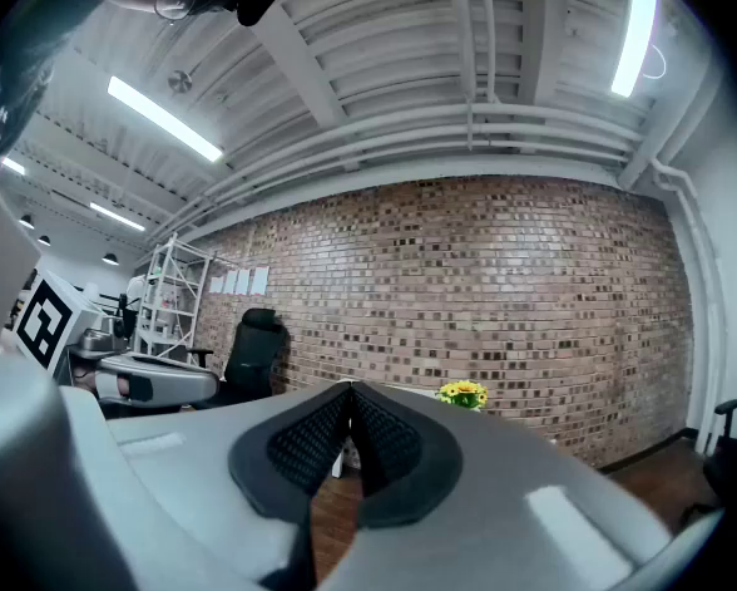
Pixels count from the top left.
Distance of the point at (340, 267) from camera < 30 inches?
No
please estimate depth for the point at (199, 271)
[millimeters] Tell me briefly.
From where the picture was taken, the point at (199, 271) is about 2190 millimeters away.
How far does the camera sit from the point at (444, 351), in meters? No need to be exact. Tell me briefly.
The z-distance from the camera to the point at (444, 351) is 1.10 meters.
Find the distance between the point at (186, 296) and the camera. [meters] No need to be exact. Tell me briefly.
Relative to the camera, the point at (186, 296) sits at a depth of 2.12 meters.
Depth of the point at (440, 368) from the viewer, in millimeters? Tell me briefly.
From the lens, the point at (440, 368) is about 1086 millimeters away.
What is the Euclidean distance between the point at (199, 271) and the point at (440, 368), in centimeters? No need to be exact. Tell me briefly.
The distance of the point at (199, 271) from the point at (440, 368) is about 324 centimeters.
